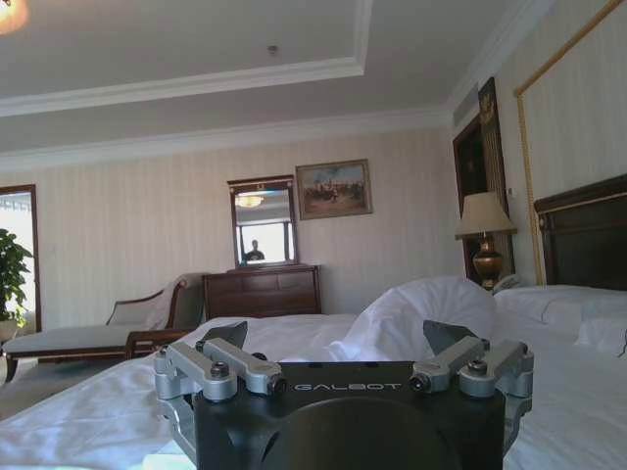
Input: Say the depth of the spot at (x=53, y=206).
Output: 443.0 cm or so.
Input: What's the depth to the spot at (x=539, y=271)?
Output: 253.0 cm.
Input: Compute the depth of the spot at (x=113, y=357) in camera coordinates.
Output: Estimated at 405.8 cm.
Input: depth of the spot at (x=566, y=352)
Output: The camera is 119.5 cm from the spot at (x=566, y=352).
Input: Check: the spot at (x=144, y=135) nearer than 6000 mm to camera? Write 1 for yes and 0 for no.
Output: 1
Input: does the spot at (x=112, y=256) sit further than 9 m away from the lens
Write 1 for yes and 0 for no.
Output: 0
